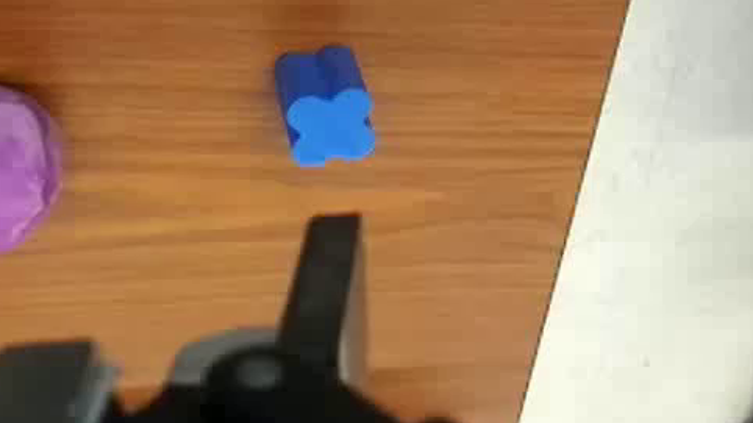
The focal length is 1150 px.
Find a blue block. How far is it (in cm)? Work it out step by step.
Pixel: (327, 106)
Edge pixels: (281, 114), (372, 96)
Size in pixels = sqrt((372 - 281)^2 + (114 - 96)^2) = 93 px
Physical size ≈ 3.7 cm
Distance from the camera = focal length * physical size / size in pixels = 1150 * 3.7 / 93 = 45.8 cm
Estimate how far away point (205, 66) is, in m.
0.492
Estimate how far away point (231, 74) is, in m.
0.497
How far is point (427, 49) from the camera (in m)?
0.515
